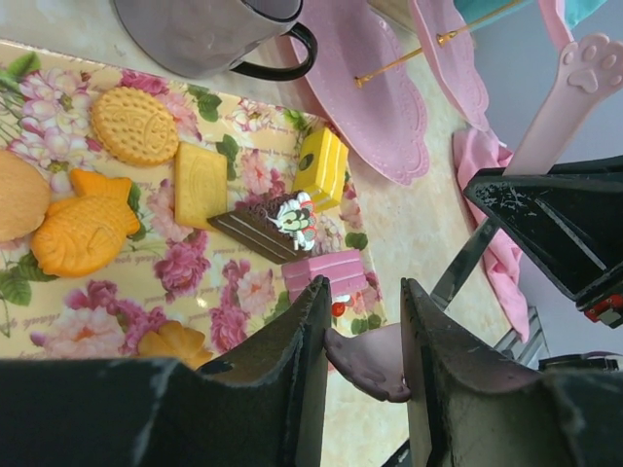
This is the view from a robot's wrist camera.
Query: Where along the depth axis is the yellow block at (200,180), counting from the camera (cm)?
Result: 26.6 cm
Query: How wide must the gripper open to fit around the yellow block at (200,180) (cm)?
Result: 3.4 cm
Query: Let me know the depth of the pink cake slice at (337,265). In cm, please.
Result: 32.5 cm
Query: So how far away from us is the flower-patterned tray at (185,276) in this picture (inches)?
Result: 9.9 in
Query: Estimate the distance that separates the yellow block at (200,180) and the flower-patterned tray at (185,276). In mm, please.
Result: 62 mm
